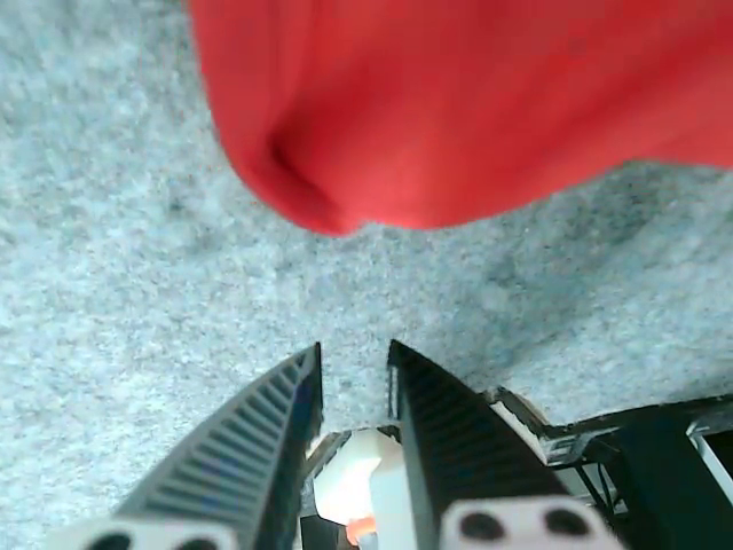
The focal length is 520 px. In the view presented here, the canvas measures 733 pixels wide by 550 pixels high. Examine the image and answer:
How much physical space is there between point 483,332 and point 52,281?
0.442ft

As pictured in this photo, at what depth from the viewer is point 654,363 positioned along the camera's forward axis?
0.747 feet

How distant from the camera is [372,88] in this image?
11.3 cm

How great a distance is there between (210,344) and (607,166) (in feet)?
0.419

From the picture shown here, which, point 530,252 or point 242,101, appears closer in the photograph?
point 242,101

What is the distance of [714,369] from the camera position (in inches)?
9.52

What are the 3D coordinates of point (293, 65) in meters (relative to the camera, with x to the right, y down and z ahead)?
(-0.015, -0.043, 0.107)

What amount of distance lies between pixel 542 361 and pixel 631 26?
0.427ft

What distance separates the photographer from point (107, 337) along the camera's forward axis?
0.155 m

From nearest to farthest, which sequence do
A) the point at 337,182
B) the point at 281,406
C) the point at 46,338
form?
the point at 281,406, the point at 337,182, the point at 46,338

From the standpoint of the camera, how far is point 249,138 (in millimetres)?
115

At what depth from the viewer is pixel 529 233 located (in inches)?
6.10

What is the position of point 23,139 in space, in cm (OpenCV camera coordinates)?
(-7.2, -2.9, 10.9)

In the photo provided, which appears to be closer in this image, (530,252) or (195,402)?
(530,252)

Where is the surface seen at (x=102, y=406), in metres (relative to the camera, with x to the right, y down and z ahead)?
(-0.091, 0.045, 0.180)

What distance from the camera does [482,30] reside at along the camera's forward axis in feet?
0.357

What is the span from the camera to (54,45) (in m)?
0.098

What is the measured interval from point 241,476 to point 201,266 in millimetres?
70

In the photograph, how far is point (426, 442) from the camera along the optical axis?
0.093 metres

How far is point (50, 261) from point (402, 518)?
0.143 metres

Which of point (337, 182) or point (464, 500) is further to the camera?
point (337, 182)

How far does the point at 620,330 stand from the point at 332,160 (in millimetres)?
143

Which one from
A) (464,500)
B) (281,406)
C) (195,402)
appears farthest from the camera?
(195,402)
